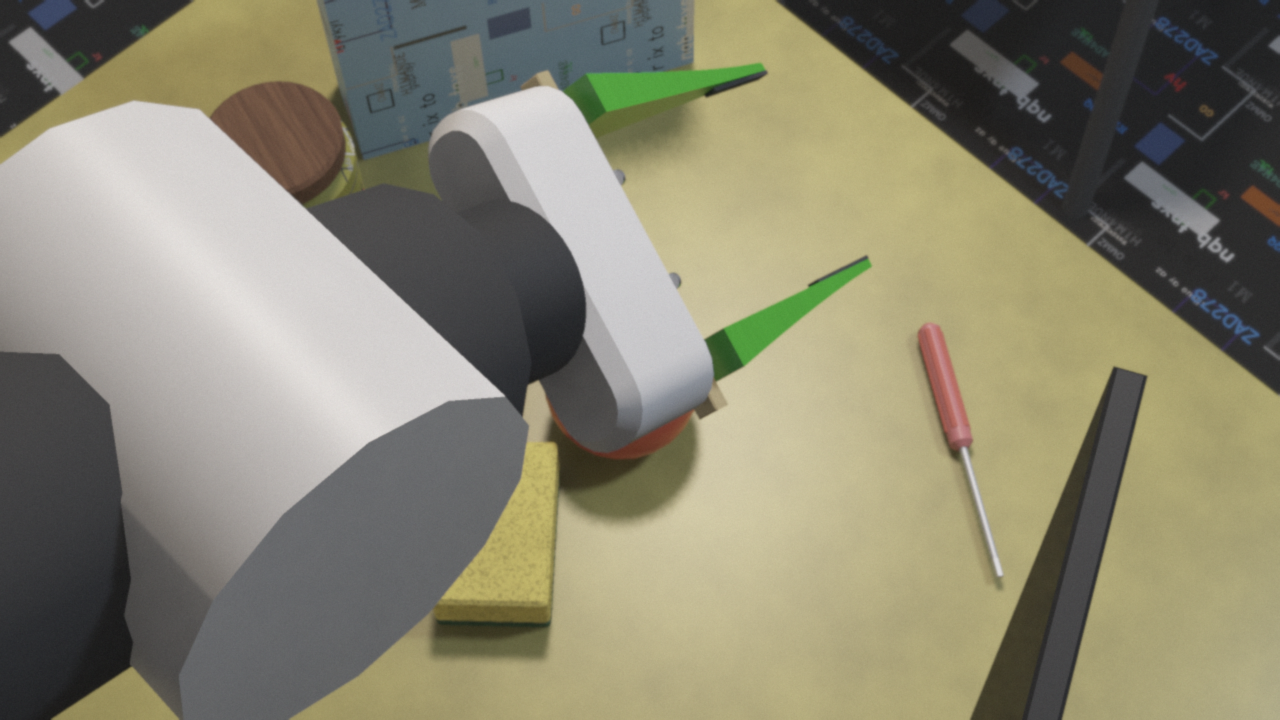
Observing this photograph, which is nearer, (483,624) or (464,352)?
(464,352)

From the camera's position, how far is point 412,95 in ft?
3.49

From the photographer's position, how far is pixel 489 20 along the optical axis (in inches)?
40.60

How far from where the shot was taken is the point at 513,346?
488mm

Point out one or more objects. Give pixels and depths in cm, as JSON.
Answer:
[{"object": "screwdriver", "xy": [954, 418], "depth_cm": 100.1}]

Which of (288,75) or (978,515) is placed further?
(288,75)

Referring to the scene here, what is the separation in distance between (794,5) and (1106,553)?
4.415 ft

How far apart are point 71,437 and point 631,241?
0.20 metres

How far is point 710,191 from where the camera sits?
108.4 cm

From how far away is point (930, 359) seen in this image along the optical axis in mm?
1020

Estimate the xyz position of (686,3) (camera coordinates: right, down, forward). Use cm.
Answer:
(2.5, -19.5, 107.6)

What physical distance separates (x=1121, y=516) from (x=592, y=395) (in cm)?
51.7

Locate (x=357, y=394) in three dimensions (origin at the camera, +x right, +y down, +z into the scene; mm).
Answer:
(-59, 7, 413)

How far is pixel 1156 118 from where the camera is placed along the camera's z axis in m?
2.15

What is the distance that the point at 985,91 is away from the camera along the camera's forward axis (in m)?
2.17

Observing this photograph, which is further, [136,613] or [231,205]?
[231,205]

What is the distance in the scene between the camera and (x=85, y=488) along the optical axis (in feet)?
1.34

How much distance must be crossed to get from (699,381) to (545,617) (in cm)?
41.6
